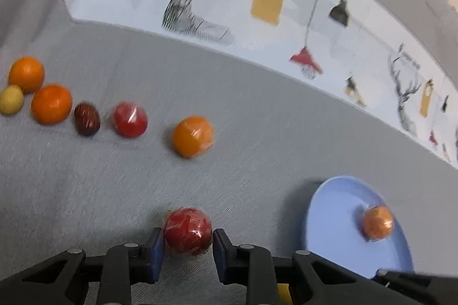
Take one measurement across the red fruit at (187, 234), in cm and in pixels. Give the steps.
Real size ≈ 2.8 cm
Endpoints: (187, 207), (187, 254)
Size in the image = 254 - 207 = 47 px
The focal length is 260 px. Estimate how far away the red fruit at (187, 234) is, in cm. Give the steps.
Depth = focal length × real size / size in the image = 260 × 2.8 / 47 = 15.5 cm
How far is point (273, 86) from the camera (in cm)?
36.5
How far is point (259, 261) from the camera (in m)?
0.09
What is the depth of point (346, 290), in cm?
6.2
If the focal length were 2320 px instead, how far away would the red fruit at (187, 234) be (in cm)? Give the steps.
Depth = focal length × real size / size in the image = 2320 × 2.8 / 47 = 138.2 cm
